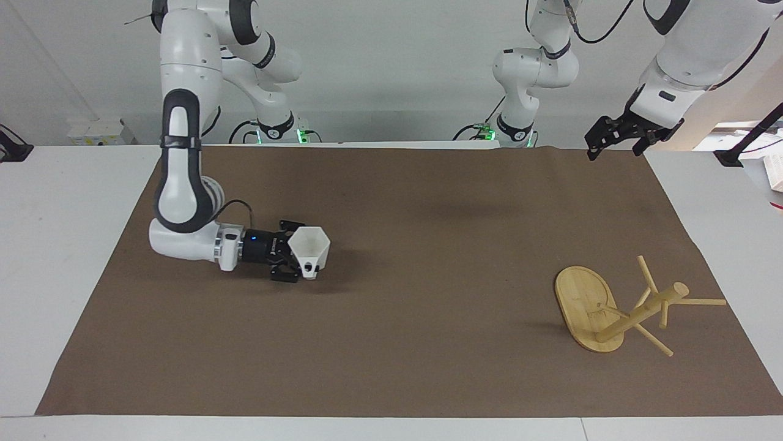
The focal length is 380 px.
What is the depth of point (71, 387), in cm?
79.5
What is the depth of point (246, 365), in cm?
83.8
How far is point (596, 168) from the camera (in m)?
1.208
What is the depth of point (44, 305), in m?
0.905
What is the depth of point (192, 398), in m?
0.796
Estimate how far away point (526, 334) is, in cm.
88.9
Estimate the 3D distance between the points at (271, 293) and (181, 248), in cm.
25.3
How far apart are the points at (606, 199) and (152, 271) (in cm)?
129.0
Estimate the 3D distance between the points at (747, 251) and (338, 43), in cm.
156.8
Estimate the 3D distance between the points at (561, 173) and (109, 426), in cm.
130.7
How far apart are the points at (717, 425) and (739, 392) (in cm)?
10.5
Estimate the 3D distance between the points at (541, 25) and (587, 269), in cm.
65.8
